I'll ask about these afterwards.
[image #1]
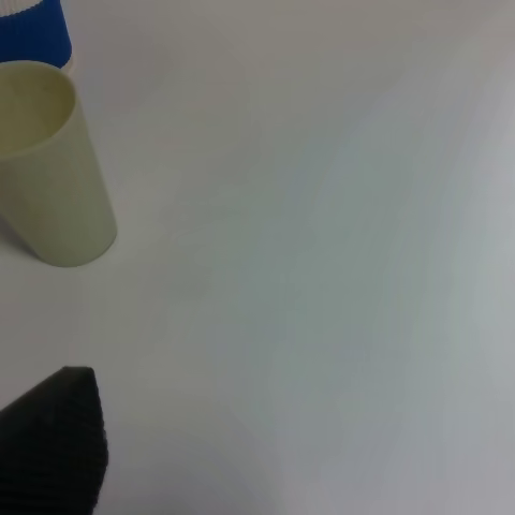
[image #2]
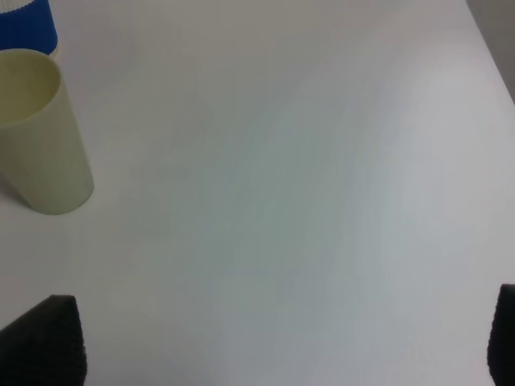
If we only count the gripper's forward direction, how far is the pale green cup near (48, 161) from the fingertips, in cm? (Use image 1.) I'd say 21.7cm.
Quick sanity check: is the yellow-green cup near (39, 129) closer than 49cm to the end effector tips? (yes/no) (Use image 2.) yes
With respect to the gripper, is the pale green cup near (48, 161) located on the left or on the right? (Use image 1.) From what I can see, left.
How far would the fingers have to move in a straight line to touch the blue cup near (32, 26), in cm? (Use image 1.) 42.0cm from the fingertips.
